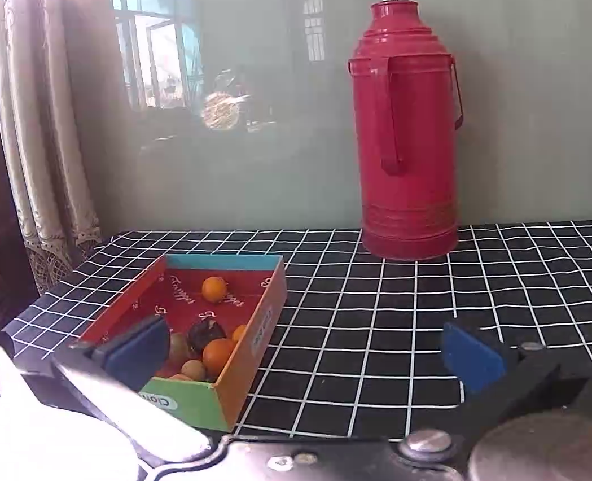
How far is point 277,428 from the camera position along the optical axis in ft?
1.071

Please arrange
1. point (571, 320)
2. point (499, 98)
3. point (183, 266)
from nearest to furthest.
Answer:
point (571, 320) < point (183, 266) < point (499, 98)

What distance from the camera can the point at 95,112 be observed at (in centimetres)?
78.6

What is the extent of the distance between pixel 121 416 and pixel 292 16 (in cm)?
69.3

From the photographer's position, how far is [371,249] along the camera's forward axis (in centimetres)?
61.7

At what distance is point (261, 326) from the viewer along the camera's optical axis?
16.33 inches

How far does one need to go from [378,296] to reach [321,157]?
0.975 ft

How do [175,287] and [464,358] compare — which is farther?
[175,287]

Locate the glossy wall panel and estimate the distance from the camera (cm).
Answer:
[216, 104], 71.8 cm

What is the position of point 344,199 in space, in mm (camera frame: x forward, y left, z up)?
(721, -84, 70)

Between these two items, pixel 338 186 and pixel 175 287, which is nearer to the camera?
pixel 175 287

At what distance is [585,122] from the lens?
1.835ft

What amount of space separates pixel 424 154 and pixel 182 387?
15.89 inches

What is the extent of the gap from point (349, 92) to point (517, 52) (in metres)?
0.289

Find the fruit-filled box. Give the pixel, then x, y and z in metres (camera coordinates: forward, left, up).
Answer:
(255, 336), at (0.393, 0.038, -0.091)

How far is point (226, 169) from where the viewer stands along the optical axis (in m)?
0.757

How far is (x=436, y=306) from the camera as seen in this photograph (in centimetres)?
46.1

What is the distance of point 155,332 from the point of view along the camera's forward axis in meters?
0.118

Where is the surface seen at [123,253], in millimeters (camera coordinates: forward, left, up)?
(720, 313, -26)

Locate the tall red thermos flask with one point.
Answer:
(405, 132)
